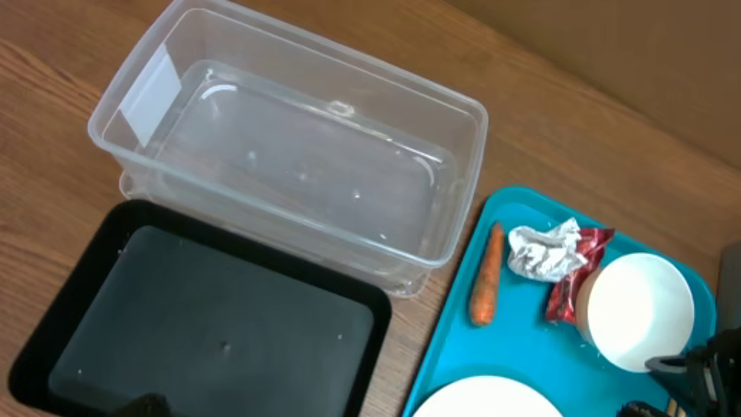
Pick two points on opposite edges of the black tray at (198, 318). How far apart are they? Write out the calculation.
Physical size ≈ 27.4 cm
Opposite edges: (58, 294), (364, 393)
Apparent size = √((364 - 58)² + (393 - 294)²) = 322 px
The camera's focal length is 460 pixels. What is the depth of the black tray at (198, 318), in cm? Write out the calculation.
Distance = focal length · physical size / apparent size = 460 · 27.4 / 322 = 39.1 cm
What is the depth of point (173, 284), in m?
0.43
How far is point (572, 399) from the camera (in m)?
0.48
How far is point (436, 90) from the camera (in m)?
0.45
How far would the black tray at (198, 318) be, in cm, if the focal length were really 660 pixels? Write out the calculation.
Distance = focal length · physical size / apparent size = 660 · 27.4 / 322 = 56.2 cm
